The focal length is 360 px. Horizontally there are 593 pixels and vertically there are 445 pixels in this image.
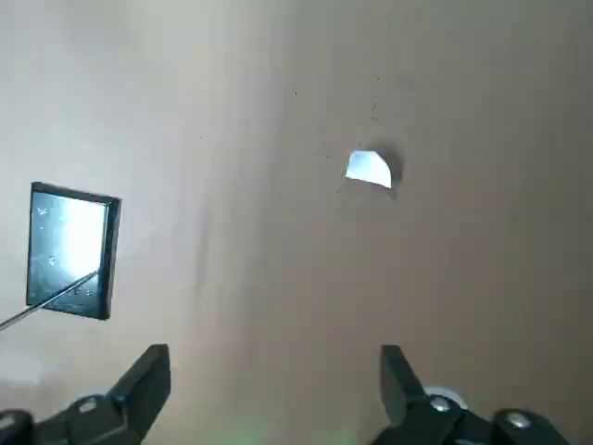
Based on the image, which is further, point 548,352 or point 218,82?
point 548,352

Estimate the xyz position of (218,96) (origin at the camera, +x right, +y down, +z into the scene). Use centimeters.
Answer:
(-11.7, -18.7, 52.6)

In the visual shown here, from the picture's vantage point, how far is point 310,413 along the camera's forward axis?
0.639 meters

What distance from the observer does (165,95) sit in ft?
1.729

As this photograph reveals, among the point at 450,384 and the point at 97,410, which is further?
the point at 450,384

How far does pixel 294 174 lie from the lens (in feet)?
1.802

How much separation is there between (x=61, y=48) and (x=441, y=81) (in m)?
0.552

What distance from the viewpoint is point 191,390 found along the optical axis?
2.075 ft

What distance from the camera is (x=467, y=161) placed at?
54.2 centimetres

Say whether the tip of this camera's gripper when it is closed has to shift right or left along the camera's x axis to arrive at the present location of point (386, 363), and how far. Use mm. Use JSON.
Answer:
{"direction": "right", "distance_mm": 40}

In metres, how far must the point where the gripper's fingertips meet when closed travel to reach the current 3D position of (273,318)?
0.458

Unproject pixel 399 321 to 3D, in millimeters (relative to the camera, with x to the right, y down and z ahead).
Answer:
(171, 163, 599)

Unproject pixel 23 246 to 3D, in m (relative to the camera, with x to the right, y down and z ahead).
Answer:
(-0.446, 0.036, 0.578)

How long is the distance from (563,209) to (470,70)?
263mm

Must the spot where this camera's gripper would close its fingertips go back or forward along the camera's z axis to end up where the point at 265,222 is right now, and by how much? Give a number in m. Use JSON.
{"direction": "forward", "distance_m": 0.410}

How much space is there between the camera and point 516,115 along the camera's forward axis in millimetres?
526

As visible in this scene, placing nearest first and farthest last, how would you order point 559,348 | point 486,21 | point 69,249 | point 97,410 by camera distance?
point 97,410 < point 486,21 < point 69,249 < point 559,348

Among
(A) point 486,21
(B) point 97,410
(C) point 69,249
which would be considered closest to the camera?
(B) point 97,410

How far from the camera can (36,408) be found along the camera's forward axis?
0.644 m

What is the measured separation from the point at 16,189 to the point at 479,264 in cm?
74.6

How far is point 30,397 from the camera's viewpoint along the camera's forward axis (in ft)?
2.097

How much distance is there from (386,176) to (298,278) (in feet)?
0.697

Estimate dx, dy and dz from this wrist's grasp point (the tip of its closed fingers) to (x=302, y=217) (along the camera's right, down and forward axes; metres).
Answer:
(0.016, -0.065, 0.408)

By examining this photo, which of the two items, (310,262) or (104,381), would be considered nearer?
(310,262)

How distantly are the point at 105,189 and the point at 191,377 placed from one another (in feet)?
1.150

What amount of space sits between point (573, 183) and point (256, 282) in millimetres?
517

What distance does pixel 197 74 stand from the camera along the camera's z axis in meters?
0.520
